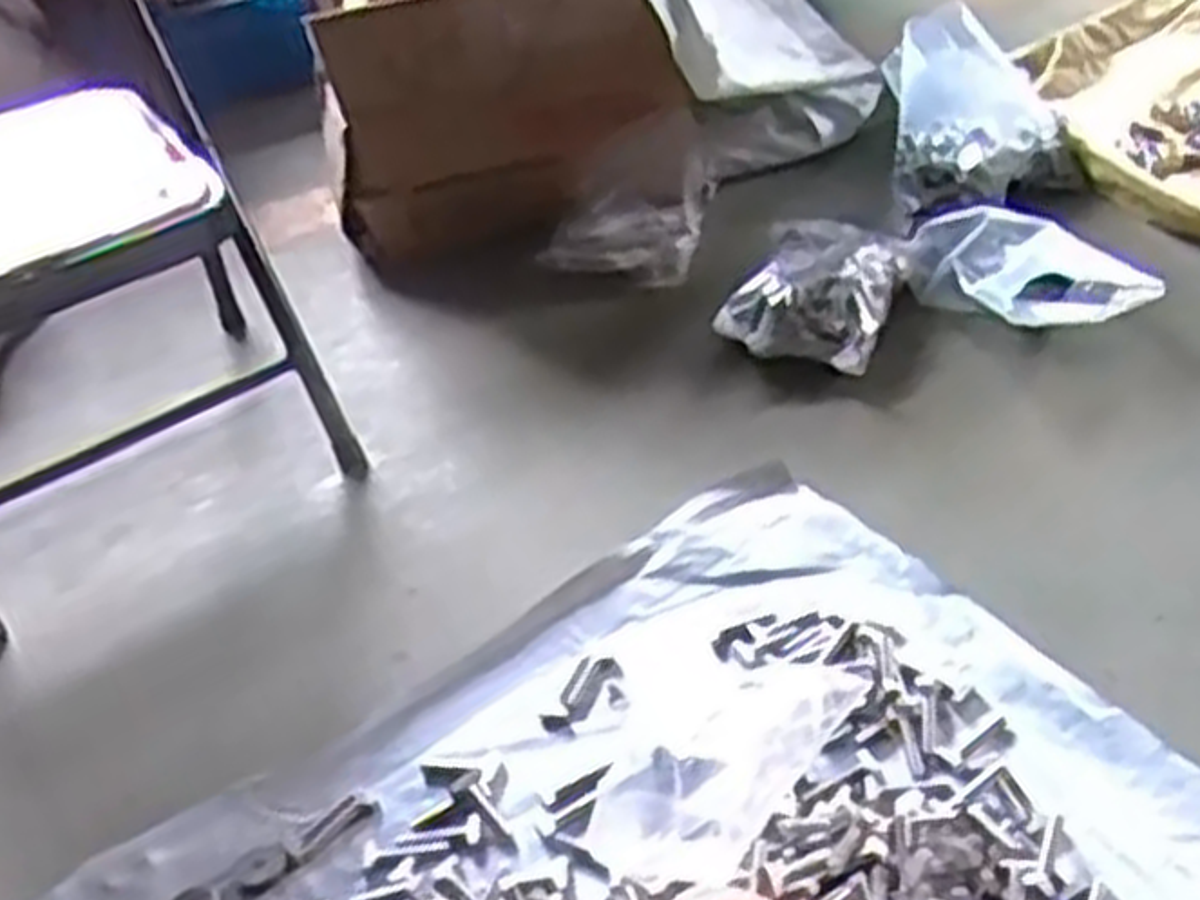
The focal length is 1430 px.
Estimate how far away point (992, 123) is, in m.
1.273
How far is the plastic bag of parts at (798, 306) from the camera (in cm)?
126.1
